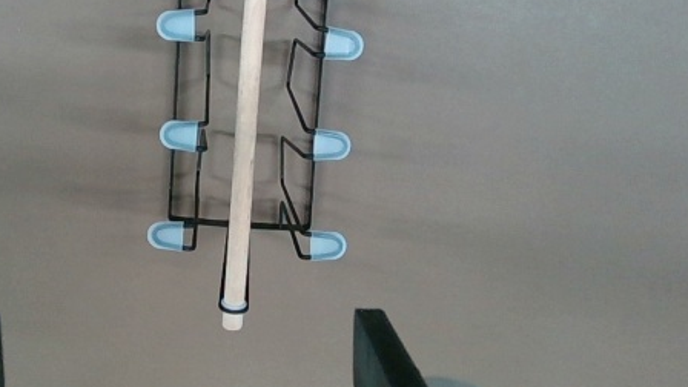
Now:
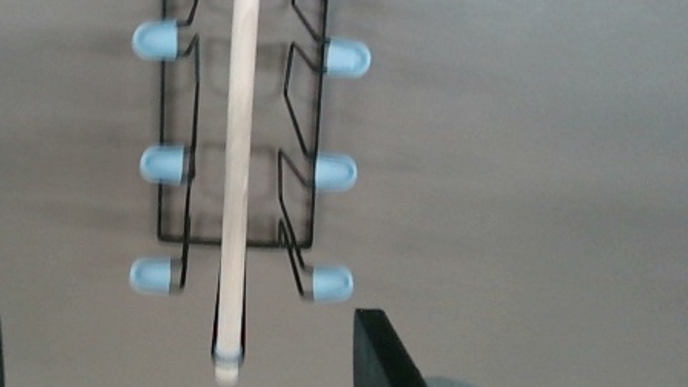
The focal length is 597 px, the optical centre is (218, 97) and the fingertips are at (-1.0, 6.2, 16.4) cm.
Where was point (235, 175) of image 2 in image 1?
[243, 143]
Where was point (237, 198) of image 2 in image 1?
[245, 163]
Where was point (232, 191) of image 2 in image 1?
[241, 156]
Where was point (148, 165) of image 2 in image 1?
[166, 136]
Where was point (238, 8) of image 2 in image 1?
out of view
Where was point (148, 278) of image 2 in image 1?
[163, 239]
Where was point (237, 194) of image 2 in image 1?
[245, 159]
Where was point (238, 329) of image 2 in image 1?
[243, 284]
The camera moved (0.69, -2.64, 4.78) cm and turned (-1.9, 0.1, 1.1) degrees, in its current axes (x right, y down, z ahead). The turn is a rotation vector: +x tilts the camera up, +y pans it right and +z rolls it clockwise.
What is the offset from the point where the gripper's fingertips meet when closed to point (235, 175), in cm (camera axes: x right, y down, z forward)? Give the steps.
Match in image 1: (243, 143)
Lens distortion: small
Corrected for the turn = (243, 143) rotated by (1.9, -0.1, -1.1) degrees = (243, 123)
Shift in y = 123 - 175 = -52 px
Pixels from centre = 123 - 97 = 26 px
Depth = (focal length * move down - pixels from centre * move ahead) / shift = (597 * (-2.64) - 26 * 4.78) / (-52) = (-1576.08 - 124.28) / (-52) = -1700.36 / (-52) = 32.7 cm
Right of the camera = (x - centre x) * depth / focal length = (235 - 218) * 32.7 / 597 = 0.9 cm
Down from the camera = (y - centre y) * depth / focal length = (175 - 97) * 32.7 / 597 = 4.3 cm
Offset = (right, down, depth) - fingertips = (0.9, 4.3, 32.7) - (-1.0, 6.2, 16.4) = (1.9, -1.9, 16.3) cm
Between the fingers? no
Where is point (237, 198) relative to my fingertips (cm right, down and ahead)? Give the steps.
Match in image 1: (245, 163)
Lens distortion: small
Corrected for the turn = (245, 163) rotated by (1.9, -0.1, -1.1) degrees = (245, 143)
Shift in y = 143 - 198 = -55 px
Pixels from centre = 143 - 97 = 46 px
Depth = (focal length * move down - pixels from centre * move ahead) / shift = (597 * (-2.64) - 46 * 4.78) / (-55) = (-1576.08 - 219.88) / (-55) = -1795.96 / (-55) = 32.7 cm
Right of the camera = (x - centre x) * depth / focal length = (237 - 218) * 32.7 / 597 = 1.0 cm
Down from the camera = (y - centre y) * depth / focal length = (198 - 97) * 32.7 / 597 = 5.5 cm
Offset = (right, down, depth) - fingertips = (1.0, 5.5, 32.7) - (-1.0, 6.2, 16.4) = (2.0, -0.7, 16.3) cm
Between the fingers? no
